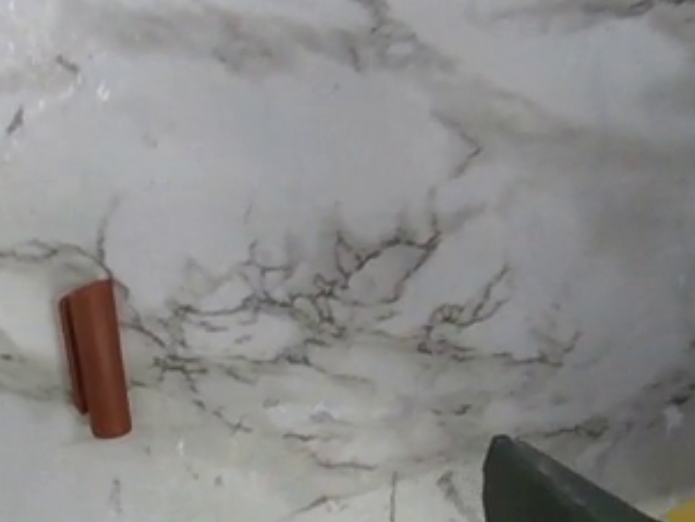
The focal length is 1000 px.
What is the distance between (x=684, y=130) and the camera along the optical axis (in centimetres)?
31.1

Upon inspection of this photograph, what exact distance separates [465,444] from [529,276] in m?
0.053

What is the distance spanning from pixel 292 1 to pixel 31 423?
132 mm

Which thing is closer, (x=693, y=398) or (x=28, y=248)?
(x=28, y=248)

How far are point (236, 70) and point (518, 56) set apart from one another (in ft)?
0.265

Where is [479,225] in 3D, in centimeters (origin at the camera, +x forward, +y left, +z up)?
(29.3, -3.6, 1.0)

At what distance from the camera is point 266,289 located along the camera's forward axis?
0.902ft

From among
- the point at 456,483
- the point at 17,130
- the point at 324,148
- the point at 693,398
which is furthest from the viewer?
the point at 693,398

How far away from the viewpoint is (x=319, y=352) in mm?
282

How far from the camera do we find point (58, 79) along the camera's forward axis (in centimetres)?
25.1

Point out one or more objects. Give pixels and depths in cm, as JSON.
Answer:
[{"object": "counter", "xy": [354, 70], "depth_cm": 27.6}, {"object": "red cap", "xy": [95, 359], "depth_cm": 25.3}]

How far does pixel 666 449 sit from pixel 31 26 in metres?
0.226

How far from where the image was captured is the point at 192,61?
0.262 m

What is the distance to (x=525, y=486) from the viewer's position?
0.438 feet

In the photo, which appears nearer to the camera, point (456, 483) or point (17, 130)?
point (17, 130)

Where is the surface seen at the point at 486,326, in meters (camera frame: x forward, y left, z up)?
(0.297, -0.039, -0.020)

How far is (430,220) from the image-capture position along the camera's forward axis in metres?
0.288

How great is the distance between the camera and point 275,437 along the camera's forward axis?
0.280 meters
